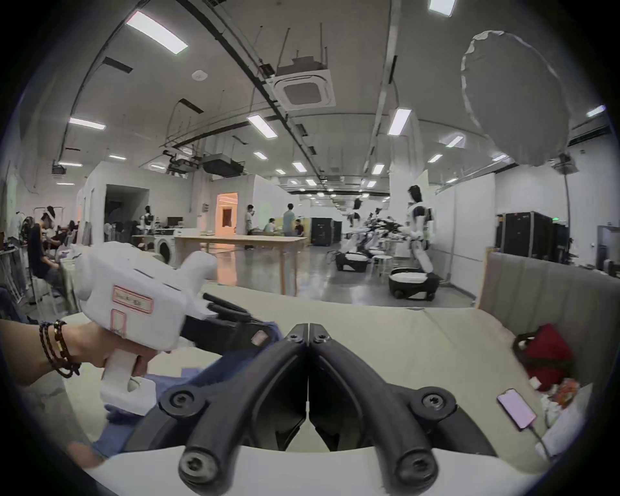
the spot at column 355, row 186 depth (from camera) (meters) = 8.33
the spot at column 277, row 91 camera range (meters) = 2.35
less depth (the spot at column 199, row 208 vs the spot at column 395, row 123) = spot at column 395, row 123
real distance the spot at column 158, row 189 to the spot at column 277, row 91 (meters) = 6.14
the spot at column 158, row 189 observed depth (meters) = 5.30
the spot at column 286, row 308 depth estimate (meters) = 0.91
estimated depth of the spot at column 370, row 308 (meters) = 0.94
